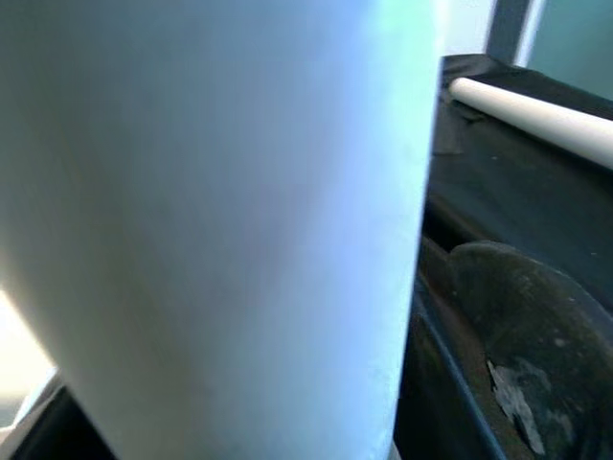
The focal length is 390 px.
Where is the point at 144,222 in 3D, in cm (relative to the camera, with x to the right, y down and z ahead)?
(-1.5, 0.0, 3.5)

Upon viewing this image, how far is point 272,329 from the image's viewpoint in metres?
0.041

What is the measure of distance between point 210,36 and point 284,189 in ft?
0.047

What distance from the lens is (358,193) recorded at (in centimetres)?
3.9

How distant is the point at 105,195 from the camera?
34mm

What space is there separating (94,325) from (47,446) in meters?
0.020

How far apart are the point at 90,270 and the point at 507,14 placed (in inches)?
34.37

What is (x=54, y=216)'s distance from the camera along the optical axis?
3.4cm

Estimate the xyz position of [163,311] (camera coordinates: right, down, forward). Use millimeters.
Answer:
(-14, 9, 38)

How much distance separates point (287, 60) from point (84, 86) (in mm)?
17

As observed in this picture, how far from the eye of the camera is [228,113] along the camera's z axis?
34 mm

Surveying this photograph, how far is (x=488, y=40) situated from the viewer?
730mm

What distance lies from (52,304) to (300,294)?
0.080 ft

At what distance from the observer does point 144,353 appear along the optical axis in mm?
39

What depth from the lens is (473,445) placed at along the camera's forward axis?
50mm

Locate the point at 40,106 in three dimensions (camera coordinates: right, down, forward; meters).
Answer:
(-0.021, -0.009, 0.030)

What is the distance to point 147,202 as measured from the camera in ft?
0.113
